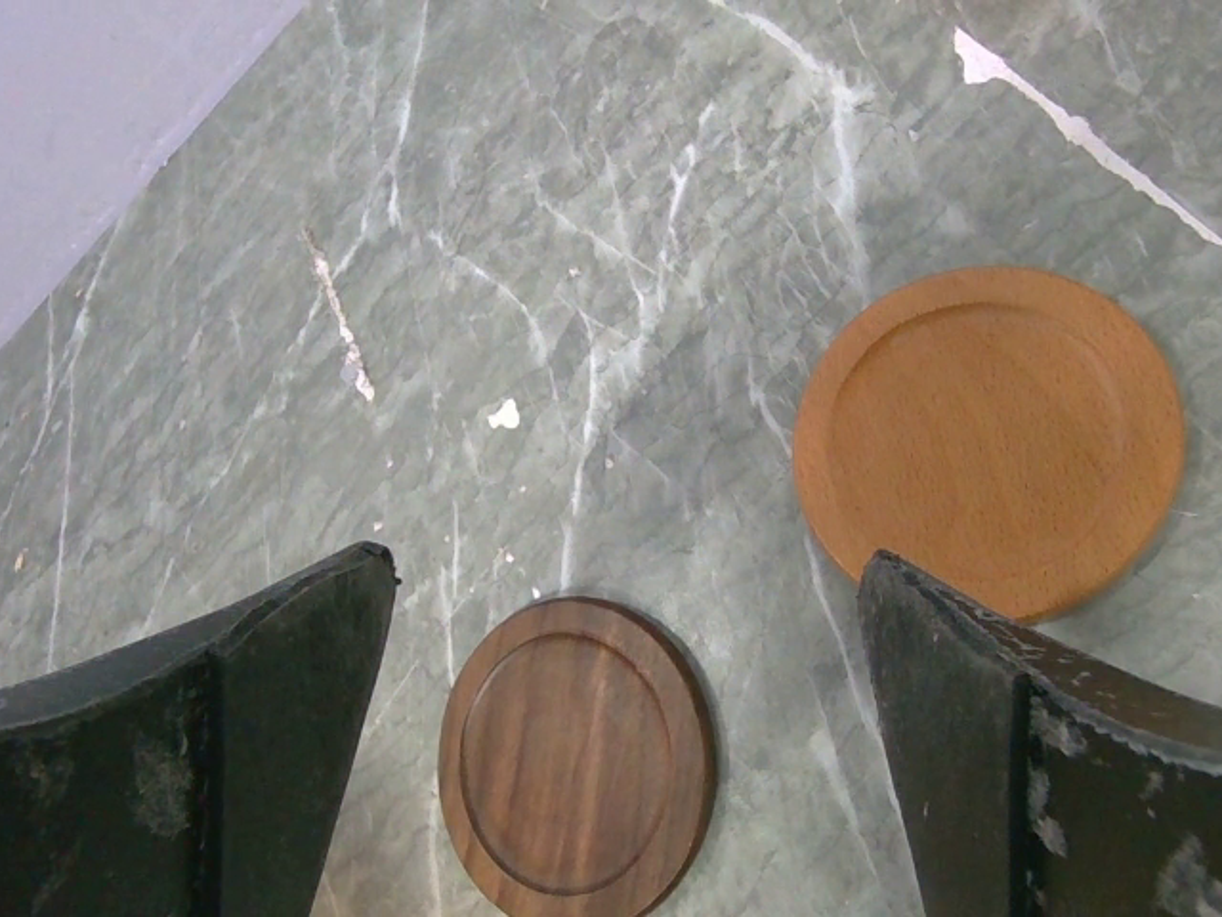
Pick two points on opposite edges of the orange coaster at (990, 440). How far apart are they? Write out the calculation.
True size: about 8.9 cm
Edges: (805, 391), (1178, 481)
Size in pixels = sqrt((1178 - 805)^2 + (481 - 391)^2) = 384 px
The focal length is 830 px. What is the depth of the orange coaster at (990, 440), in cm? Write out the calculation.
Distance from the camera = focal length * true size / size in pixels = 830 * 8.9 / 384 = 19.2 cm
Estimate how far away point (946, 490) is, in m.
0.200
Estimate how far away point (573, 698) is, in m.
0.234
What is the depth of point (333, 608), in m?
0.121
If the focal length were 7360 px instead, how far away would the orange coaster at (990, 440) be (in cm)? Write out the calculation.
Distance from the camera = focal length * true size / size in pixels = 7360 * 8.9 / 384 = 170.6 cm
